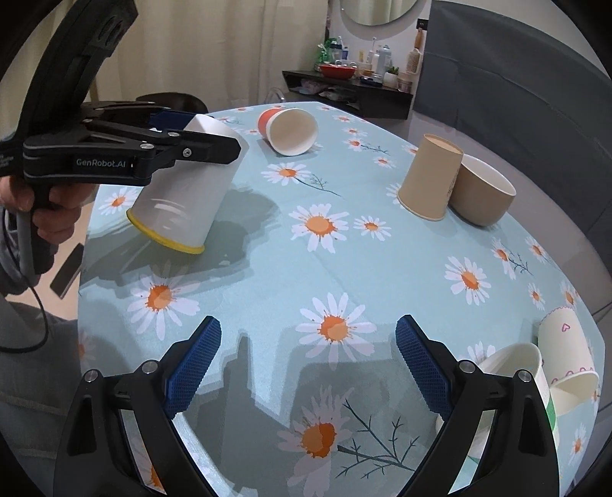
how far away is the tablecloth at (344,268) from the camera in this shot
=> 18.9 centimetres
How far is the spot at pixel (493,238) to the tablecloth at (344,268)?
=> 23.3 centimetres
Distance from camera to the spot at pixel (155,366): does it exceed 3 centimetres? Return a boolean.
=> True
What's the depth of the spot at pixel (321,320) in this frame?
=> 15.7 centimetres
